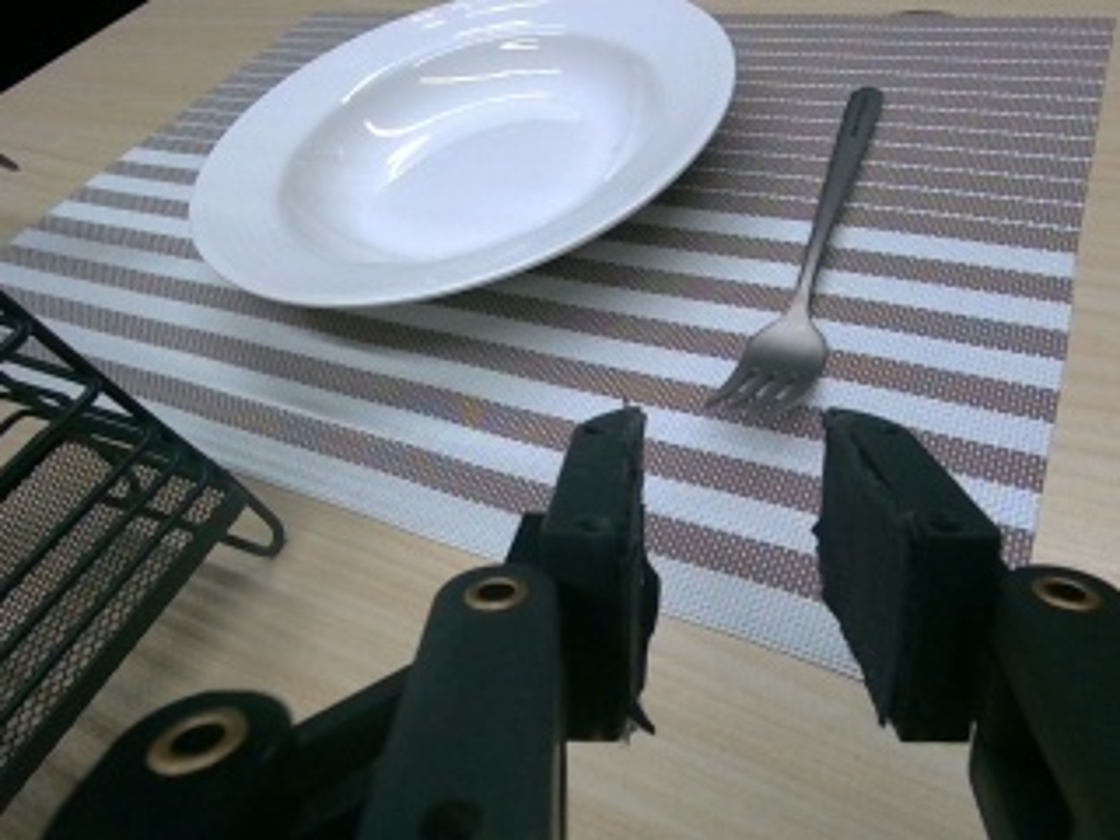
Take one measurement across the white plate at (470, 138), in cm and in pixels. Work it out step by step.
True size ~ 20.3 cm
Opposite edges: (192, 234), (733, 54)
Size in the image = sqrt((733 - 192)**2 + (234 - 54)**2) = 570 px
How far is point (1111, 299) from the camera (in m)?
0.222
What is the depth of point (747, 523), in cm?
19.7
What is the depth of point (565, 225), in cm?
23.8
